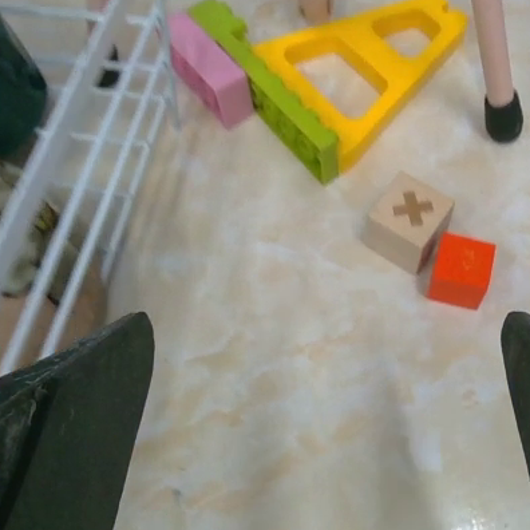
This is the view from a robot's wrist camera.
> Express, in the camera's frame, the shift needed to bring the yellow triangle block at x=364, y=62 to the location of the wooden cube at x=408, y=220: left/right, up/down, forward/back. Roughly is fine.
right by 1 in; down by 4 in; back by 3 in
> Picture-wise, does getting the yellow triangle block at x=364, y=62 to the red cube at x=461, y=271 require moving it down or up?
down
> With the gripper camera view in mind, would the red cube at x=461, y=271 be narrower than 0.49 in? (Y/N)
N
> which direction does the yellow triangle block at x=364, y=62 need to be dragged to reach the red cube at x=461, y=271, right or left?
right
